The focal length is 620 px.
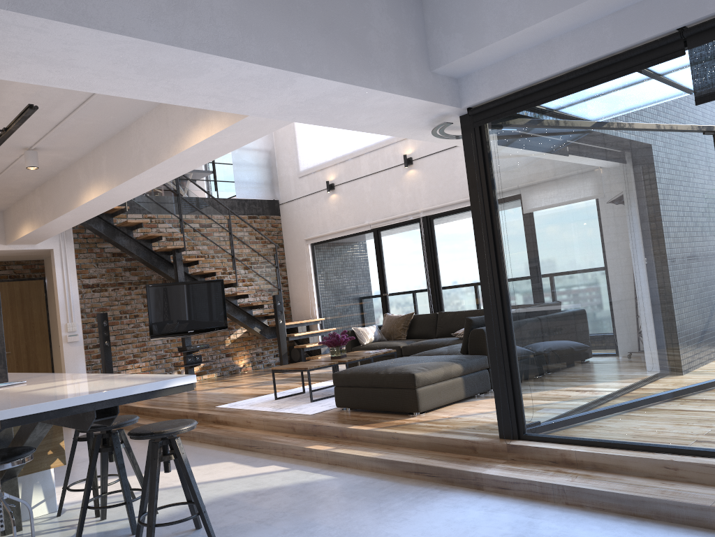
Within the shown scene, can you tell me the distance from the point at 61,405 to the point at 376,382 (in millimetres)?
3025

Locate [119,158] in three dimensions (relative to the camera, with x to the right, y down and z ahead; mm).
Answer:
(-2088, -1049, 5437)

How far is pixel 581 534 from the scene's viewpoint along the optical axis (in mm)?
2784

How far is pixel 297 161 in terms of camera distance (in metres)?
10.8

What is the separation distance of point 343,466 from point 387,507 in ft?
3.27

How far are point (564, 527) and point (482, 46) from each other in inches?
97.3

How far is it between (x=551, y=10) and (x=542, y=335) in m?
1.77

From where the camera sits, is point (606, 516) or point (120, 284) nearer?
point (606, 516)

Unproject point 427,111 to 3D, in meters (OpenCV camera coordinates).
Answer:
(0.43, -1.01, 3.77)

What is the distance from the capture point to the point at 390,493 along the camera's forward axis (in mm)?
3689

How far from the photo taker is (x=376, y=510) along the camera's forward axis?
3.42m

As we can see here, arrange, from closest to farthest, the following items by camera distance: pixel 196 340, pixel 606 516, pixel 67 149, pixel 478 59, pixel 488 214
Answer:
pixel 606 516, pixel 478 59, pixel 488 214, pixel 67 149, pixel 196 340

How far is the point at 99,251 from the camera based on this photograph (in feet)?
29.4

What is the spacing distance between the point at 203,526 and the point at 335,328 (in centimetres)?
689

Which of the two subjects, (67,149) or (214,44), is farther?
(67,149)

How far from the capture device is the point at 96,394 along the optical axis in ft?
8.37

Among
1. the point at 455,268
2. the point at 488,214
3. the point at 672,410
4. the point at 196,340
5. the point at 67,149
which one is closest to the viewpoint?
the point at 672,410

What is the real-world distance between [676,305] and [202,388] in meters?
6.86

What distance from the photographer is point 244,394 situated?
7514 mm

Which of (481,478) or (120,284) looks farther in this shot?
(120,284)

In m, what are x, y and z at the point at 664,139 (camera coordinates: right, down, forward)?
(1.54, -0.69, 3.11)

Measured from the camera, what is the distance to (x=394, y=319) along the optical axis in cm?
848

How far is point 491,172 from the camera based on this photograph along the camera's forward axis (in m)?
3.84
